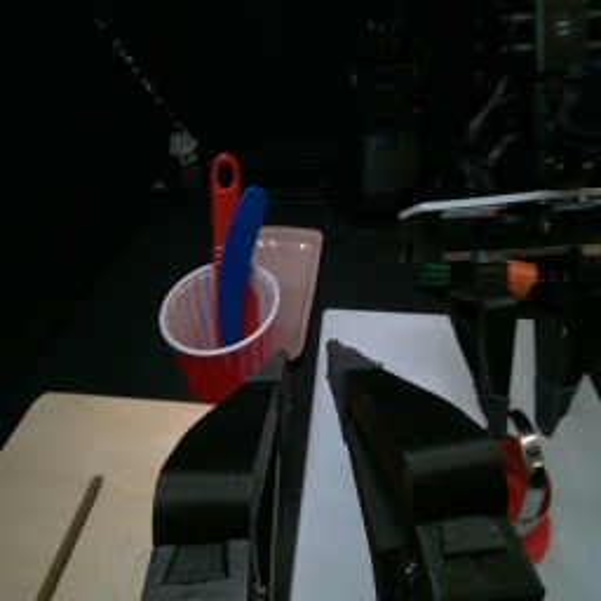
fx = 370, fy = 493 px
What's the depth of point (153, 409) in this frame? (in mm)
Around 232 mm.
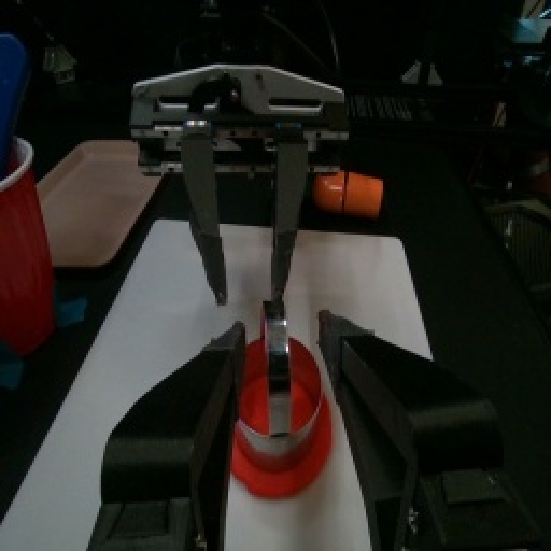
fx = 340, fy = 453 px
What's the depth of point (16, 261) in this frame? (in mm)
Around 222 mm.
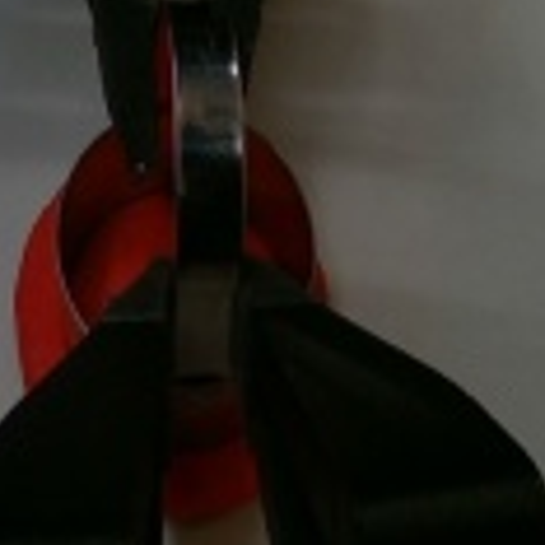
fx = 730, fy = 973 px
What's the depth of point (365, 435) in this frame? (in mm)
Around 88 mm.
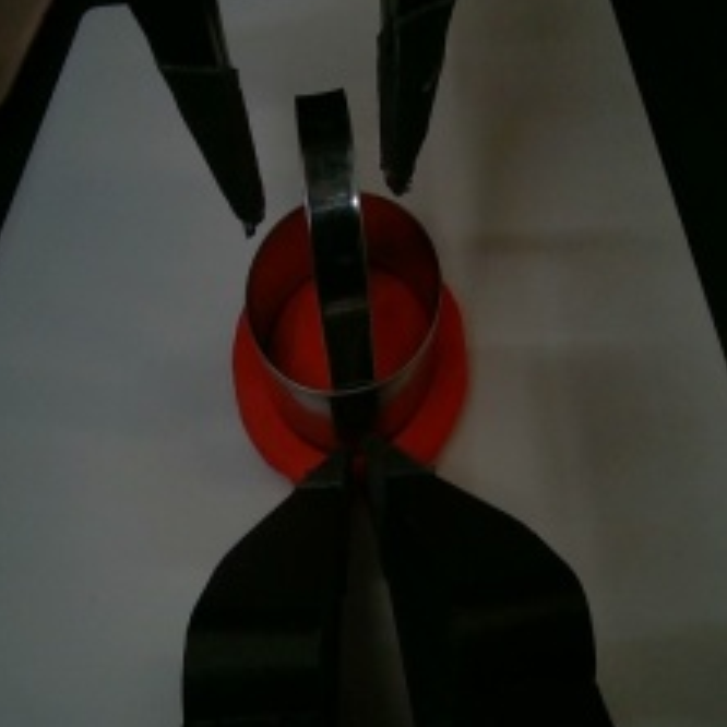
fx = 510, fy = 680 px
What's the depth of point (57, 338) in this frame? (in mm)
Around 181 mm.
